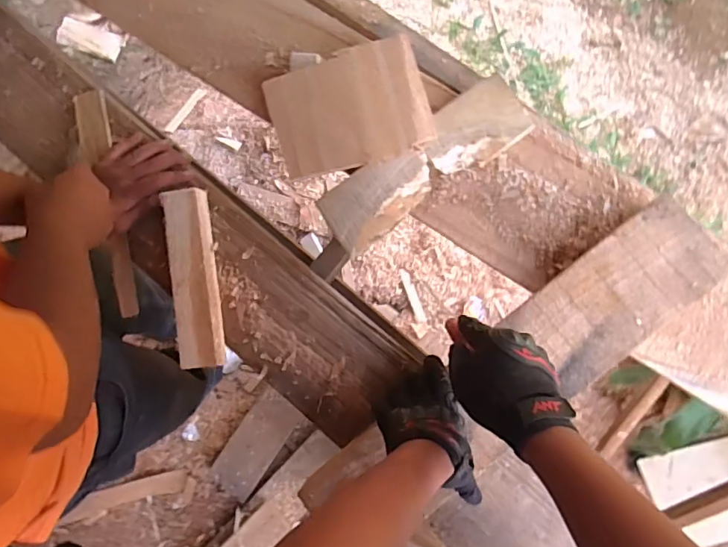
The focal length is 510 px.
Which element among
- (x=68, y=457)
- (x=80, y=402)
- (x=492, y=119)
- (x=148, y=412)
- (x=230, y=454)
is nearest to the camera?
(x=80, y=402)

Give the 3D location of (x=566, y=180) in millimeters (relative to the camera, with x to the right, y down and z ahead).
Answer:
(264, -120, 657)

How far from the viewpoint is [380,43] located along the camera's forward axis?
2.122 feet

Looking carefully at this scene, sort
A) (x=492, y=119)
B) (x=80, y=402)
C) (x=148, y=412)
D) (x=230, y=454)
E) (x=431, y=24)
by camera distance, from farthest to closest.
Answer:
(x=431, y=24)
(x=230, y=454)
(x=148, y=412)
(x=492, y=119)
(x=80, y=402)

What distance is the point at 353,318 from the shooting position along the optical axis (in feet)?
2.253

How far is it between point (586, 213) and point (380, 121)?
29.1cm

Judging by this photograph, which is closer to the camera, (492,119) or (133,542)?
(492,119)

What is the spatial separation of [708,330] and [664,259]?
13.2cm

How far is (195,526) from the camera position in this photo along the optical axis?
130.4 centimetres

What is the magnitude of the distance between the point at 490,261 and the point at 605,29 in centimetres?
179.9

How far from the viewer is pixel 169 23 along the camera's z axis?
2.351ft

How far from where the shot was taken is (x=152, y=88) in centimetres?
154.1

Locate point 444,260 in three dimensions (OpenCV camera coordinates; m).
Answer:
(0.225, -0.035, 1.409)

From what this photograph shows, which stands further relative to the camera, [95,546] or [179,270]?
[95,546]

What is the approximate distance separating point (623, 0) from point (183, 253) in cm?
207.1

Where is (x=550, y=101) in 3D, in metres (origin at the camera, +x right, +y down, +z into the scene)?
(0.701, -0.644, 1.893)

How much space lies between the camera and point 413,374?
60.1 cm

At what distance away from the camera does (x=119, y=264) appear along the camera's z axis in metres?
0.691

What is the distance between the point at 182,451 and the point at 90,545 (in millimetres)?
333

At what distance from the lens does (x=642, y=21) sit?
196.3 centimetres

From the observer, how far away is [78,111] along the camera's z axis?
0.731m

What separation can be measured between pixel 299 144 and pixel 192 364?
31.7 cm

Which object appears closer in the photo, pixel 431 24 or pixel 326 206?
pixel 326 206
